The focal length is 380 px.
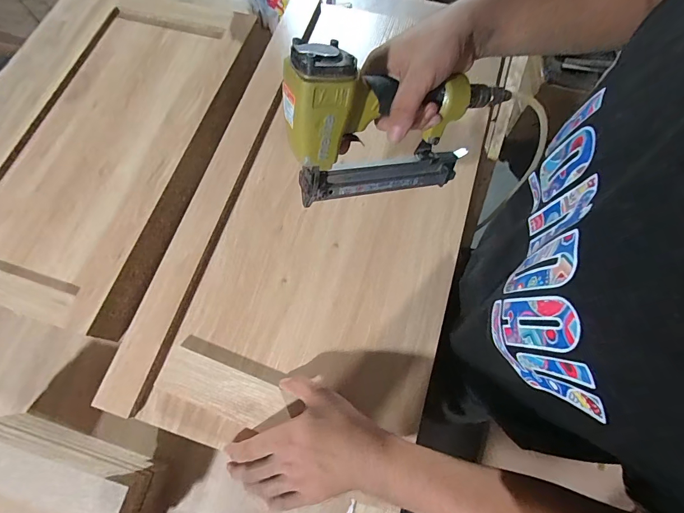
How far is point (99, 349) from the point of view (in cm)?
70.7

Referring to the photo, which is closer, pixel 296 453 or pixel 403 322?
pixel 296 453

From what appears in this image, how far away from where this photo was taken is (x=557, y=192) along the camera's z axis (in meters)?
0.31

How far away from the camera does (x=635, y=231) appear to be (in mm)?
215

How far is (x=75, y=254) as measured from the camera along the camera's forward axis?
0.70 meters

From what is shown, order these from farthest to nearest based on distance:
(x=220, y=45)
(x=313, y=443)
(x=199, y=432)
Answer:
1. (x=220, y=45)
2. (x=199, y=432)
3. (x=313, y=443)

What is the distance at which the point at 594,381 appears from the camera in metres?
0.23

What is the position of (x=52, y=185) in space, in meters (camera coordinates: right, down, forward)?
(-0.573, -0.140, 0.750)

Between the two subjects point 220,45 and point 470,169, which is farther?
point 220,45

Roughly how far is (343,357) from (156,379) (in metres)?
0.24

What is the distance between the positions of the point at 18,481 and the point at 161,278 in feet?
1.09

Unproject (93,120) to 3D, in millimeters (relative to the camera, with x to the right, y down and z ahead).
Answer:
(-533, -293, 813)

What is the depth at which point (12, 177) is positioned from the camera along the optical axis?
75.7cm

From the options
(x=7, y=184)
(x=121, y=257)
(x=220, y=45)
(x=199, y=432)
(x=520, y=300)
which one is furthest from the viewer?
(x=220, y=45)

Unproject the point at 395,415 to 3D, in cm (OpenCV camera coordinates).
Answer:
(6.6, 19.7, 46.6)

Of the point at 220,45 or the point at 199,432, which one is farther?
the point at 220,45

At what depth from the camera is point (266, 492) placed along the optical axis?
42.1 cm

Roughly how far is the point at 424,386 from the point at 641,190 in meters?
0.34

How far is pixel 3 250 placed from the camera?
70.2cm

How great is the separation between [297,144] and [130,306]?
53.4cm

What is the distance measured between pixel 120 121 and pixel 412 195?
67.1 cm

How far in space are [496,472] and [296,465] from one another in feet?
0.66

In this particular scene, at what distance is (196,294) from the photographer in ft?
1.76
